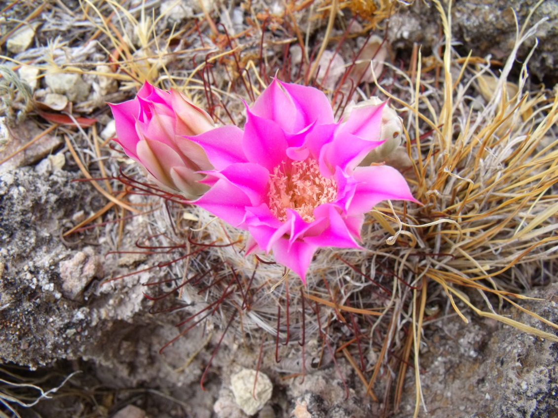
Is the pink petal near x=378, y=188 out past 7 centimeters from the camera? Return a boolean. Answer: true
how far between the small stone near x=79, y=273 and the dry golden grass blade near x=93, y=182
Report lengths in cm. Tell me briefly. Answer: Close to 2.2 centimeters.
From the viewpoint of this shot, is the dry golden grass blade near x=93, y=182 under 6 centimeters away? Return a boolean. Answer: false
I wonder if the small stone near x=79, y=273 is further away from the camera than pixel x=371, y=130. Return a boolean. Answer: true
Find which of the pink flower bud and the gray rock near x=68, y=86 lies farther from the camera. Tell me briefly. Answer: That's the gray rock.
